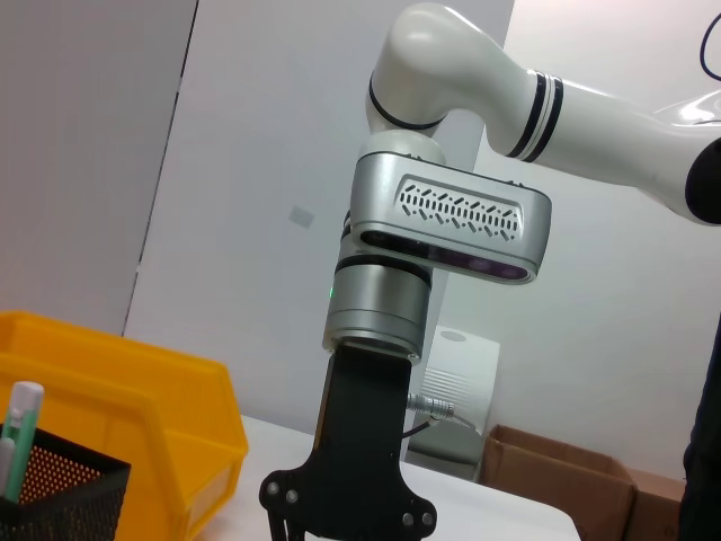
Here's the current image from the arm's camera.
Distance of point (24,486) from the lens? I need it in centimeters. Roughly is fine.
About 35 centimeters.
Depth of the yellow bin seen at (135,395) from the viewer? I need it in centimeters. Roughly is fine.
About 41 centimeters.
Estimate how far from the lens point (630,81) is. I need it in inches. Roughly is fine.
About 105 inches.
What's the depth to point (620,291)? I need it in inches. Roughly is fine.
About 113 inches.
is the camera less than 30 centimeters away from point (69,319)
No.
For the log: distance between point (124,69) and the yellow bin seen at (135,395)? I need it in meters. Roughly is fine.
About 0.48 meters.
